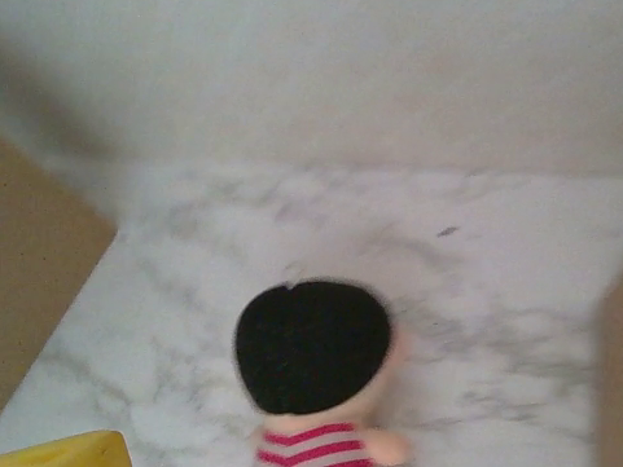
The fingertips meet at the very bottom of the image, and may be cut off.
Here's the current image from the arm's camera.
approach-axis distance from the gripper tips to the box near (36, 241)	31.1 cm.
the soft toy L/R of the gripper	Left.
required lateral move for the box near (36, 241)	Left.
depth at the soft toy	31.1 cm.
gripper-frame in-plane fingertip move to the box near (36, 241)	Left: 28.5 cm, down: 8.3 cm.
